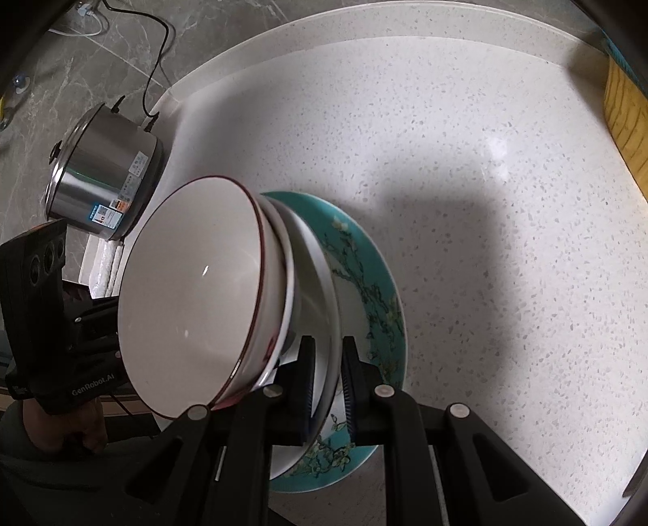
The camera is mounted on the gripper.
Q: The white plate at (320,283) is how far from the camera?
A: 11.6 cm
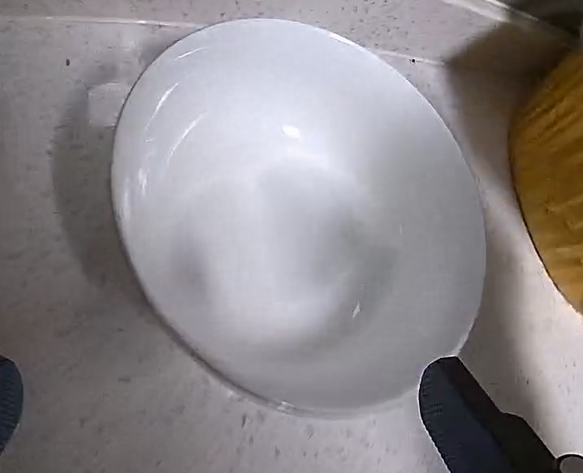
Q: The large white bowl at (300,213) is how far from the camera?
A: 22.1 cm
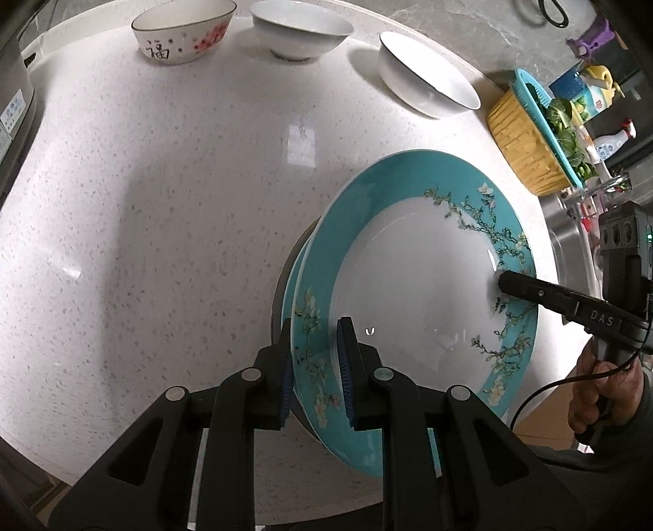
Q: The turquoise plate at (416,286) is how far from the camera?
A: 14.1 cm
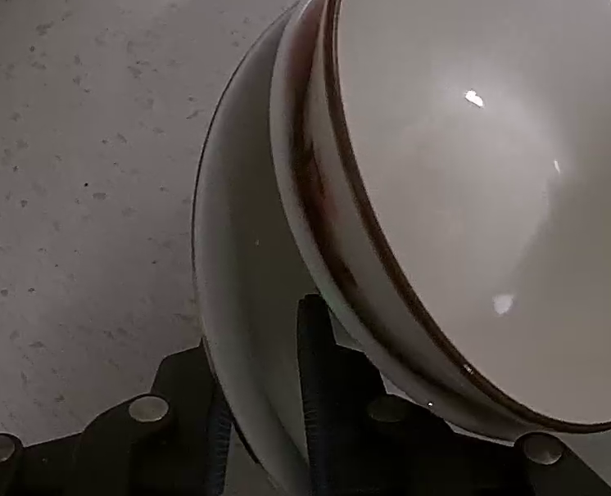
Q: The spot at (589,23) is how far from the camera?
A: 11.9 cm
